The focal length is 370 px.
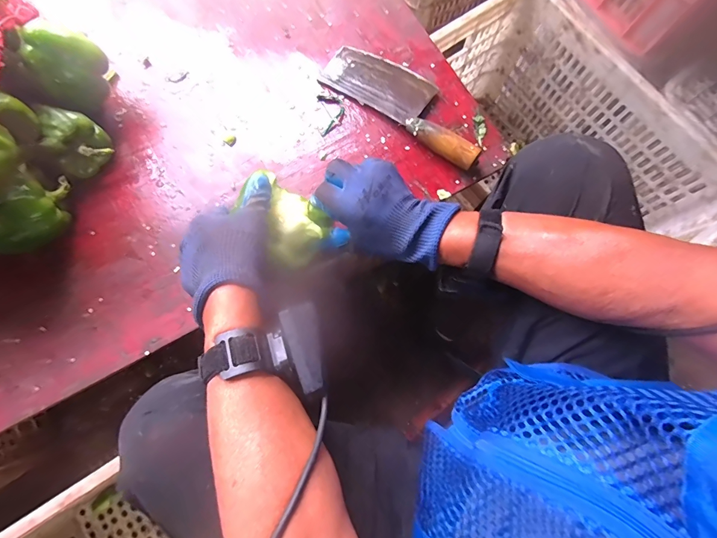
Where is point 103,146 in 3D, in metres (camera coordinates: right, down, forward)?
(-0.320, -0.154, 0.450)

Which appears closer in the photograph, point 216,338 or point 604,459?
point 604,459

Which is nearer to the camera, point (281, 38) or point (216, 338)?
point (216, 338)

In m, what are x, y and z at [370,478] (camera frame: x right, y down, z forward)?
(0.012, 0.218, 0.385)

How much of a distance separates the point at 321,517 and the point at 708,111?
0.78 meters

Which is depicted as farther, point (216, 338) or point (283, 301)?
point (283, 301)

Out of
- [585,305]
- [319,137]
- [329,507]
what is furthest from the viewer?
[319,137]

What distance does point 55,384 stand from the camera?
1.339 feet

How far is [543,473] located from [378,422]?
1.727 feet

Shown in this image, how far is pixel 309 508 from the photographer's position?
9.27 inches

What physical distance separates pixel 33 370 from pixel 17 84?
319 millimetres

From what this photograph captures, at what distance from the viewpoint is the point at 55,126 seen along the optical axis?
1.339ft

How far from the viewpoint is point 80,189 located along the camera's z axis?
453 mm

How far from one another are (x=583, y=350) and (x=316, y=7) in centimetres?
57.0

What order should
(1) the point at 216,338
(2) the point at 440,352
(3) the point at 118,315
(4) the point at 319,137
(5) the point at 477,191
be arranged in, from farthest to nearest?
(2) the point at 440,352
(5) the point at 477,191
(4) the point at 319,137
(3) the point at 118,315
(1) the point at 216,338

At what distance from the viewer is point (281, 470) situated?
0.787ft

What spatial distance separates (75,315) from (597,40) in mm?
862

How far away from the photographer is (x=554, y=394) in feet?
0.85

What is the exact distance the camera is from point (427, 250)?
36.0 cm

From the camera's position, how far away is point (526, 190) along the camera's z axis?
14.70 inches

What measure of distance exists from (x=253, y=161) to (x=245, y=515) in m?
0.39

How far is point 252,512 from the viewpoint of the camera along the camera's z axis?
0.745 ft

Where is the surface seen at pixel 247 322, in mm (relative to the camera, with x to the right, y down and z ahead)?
(-87, 42, 285)
